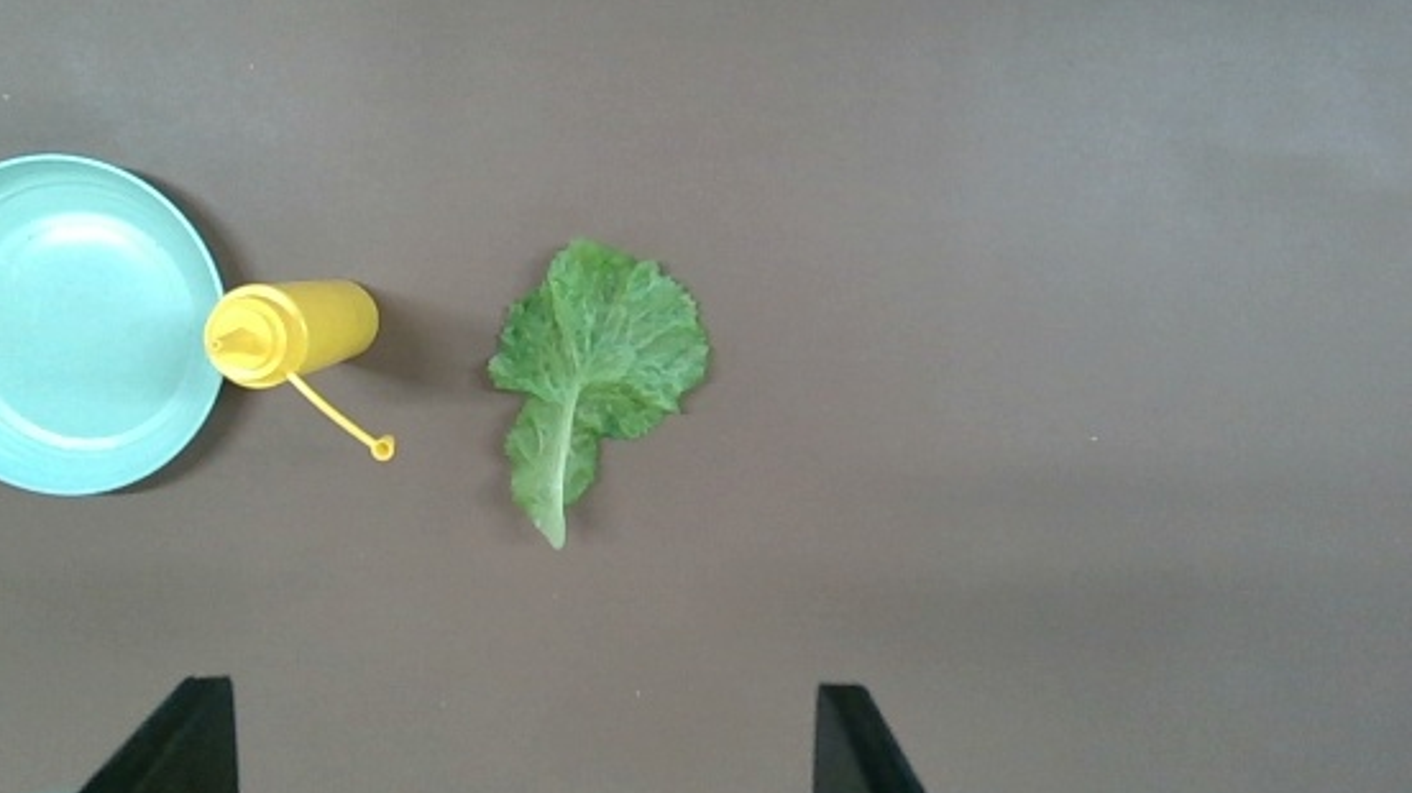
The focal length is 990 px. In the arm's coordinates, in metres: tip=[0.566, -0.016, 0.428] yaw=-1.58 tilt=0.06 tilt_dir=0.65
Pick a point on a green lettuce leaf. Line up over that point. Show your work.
Green lettuce leaf: pixel (602, 349)
Going straight down, the gripper lands at: (599, 398)
Offset right in the picture ≈ 0.003 m
Offset up in the picture ≈ 0.029 m
Picture right, in the arm's axes = (cos(yaw), sin(yaw)) = (cos(-1.58), sin(-1.58)) = (-0.009, -1.000)
Picture up, in the arm's axes = (-sin(yaw), cos(yaw)) = (1.000, -0.009)
Move = offset right × picture right + offset up × picture up = 0.003 × (-0.009, -1.000) + 0.029 × (1.000, -0.009) = (0.029, -0.003) m
Target = tip + move = (0.566, -0.016) + (0.029, -0.003) = (0.595, -0.019) m
Distance to move = √(0.029² + (-0.003)²) = 0.029 m
Lined up already (within 0.02 m)? 0.029 ≥ 0.02, so no
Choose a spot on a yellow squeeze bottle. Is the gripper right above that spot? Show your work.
Yellow squeeze bottle: pixel (272, 331)
Going straight down, the gripper lands at: (599, 398)
Offset right in the picture ≈ -0.141 m
Offset up in the picture ≈ 0.049 m
Picture right, in the arm's axes = (cos(yaw), sin(yaw)) = (cos(-1.58), sin(-1.58)) = (-0.009, -1.000)
Picture up, in the arm's axes = (-sin(yaw), cos(yaw)) = (1.000, -0.009)
Move = offset right × picture right + offset up × picture up = -0.141 × (-0.009, -1.000) + 0.049 × (1.000, -0.009) = (0.050, 0.141) m
Target = tip + move = (0.566, -0.016) + (0.050, 0.141) = (0.616, 0.125) m
Distance to move = √(0.050² + 0.141²) = 0.150 m
Lined up (within 0.02 m)? 0.150 ≥ 0.02, so no
